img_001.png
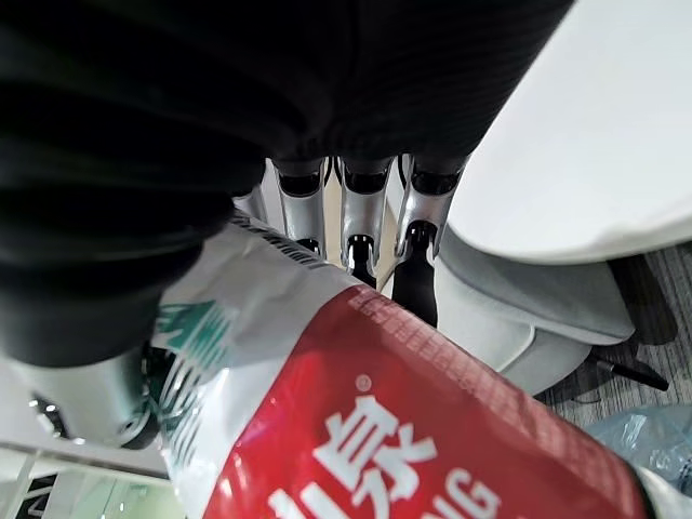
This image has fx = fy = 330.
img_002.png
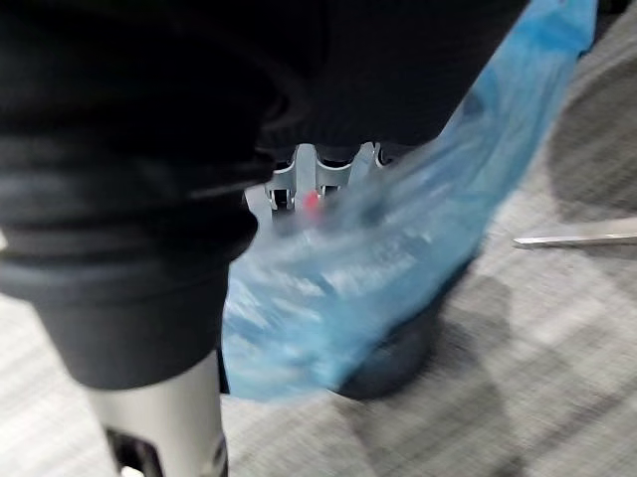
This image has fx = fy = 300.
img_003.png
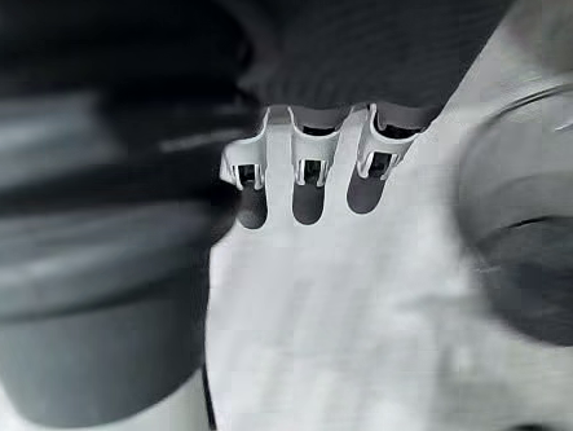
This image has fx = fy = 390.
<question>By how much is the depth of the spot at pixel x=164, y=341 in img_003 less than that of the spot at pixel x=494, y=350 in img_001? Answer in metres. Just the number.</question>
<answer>0.520</answer>
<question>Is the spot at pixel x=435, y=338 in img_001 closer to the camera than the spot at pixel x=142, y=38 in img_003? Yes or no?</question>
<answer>no</answer>
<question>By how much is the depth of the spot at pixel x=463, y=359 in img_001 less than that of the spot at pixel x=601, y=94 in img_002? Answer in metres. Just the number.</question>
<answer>0.378</answer>
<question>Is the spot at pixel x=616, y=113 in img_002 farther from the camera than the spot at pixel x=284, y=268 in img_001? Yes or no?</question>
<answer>yes</answer>
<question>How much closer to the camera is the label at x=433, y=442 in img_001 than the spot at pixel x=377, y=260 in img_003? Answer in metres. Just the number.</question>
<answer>0.564</answer>
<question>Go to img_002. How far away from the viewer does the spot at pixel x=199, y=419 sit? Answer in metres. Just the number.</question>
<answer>0.068</answer>
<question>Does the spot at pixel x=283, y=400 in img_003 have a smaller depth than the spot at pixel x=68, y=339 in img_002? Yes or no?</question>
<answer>no</answer>
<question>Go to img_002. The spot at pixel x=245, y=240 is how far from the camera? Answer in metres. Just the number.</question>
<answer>0.064</answer>
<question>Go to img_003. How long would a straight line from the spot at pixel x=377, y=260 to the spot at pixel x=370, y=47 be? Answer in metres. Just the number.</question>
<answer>0.573</answer>
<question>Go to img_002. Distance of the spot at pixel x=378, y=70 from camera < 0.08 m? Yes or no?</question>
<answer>yes</answer>
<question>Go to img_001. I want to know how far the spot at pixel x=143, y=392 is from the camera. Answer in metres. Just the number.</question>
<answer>0.072</answer>
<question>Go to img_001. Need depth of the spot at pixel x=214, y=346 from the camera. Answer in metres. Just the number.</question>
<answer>0.070</answer>
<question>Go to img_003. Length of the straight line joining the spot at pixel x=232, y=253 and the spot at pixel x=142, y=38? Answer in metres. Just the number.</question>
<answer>0.712</answer>
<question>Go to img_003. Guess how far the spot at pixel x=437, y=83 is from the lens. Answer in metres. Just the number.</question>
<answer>0.087</answer>
